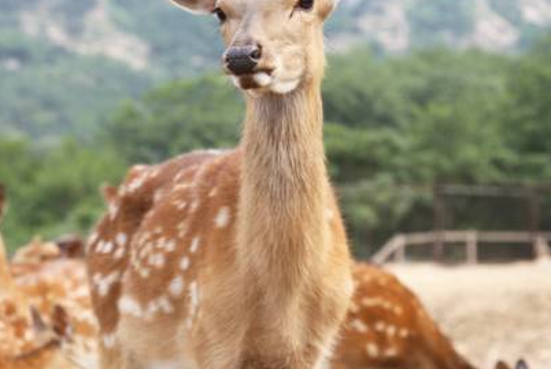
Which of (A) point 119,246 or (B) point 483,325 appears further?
(B) point 483,325

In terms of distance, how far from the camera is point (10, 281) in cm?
956

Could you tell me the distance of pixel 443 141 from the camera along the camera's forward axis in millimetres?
35582

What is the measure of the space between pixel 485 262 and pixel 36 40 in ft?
164

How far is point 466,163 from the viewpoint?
3418cm

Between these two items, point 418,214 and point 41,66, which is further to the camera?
point 41,66

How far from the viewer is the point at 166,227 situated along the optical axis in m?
4.78

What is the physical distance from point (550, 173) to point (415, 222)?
13.0 feet

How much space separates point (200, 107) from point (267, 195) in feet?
21.4

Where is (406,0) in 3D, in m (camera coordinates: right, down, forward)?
(7.65, -10.74, 67.46)

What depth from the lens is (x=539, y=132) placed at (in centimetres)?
2857

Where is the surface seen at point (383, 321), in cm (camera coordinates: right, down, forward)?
(65, 83, 707)

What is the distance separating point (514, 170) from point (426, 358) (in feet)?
85.9

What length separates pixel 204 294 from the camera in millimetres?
4085

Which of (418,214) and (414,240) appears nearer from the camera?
(414,240)

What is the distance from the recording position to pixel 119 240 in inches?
206

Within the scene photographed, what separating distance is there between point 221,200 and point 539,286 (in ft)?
36.8

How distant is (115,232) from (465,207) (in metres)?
22.6

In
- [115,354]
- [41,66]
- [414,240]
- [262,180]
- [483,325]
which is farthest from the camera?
[41,66]

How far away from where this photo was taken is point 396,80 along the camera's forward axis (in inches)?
1670

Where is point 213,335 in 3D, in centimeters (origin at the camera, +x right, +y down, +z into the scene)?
(-21, 52, 398)

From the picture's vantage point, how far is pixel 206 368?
13.1 ft

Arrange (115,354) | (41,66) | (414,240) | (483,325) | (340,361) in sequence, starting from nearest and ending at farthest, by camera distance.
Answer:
(115,354) < (340,361) < (483,325) < (414,240) < (41,66)
